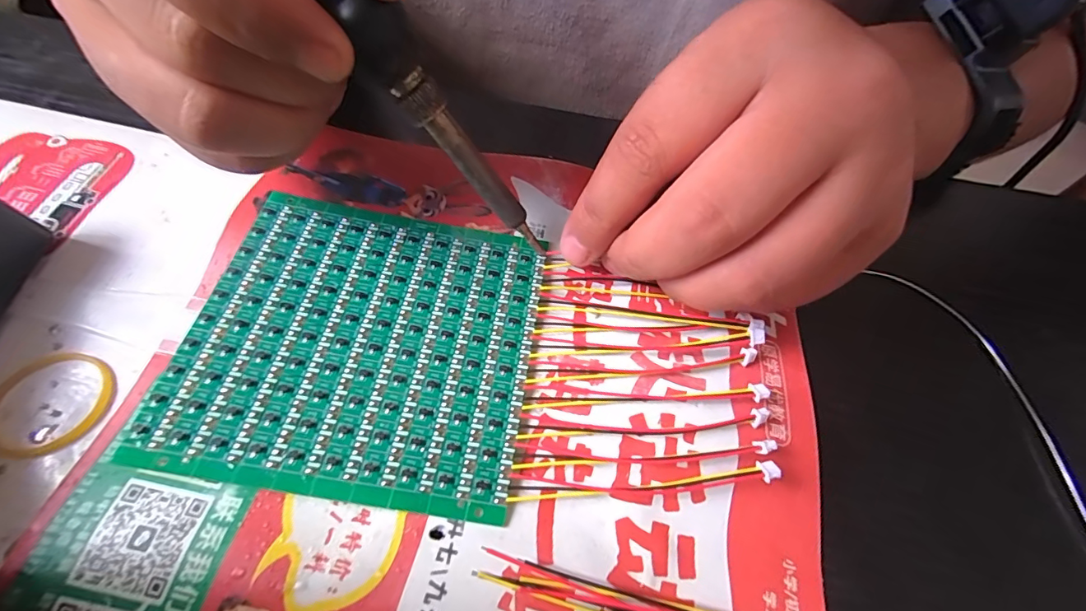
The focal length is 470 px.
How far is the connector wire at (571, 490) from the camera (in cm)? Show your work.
Edge pixels: (512, 490), (782, 473)
True size ≈ 7.4 cm
Size in the image = √((782 − 512)² + (490 − 473)²) = 271 px
Depth = focal length × true size / size in the image = 470 × 7.4 / 271 = 12.8 cm
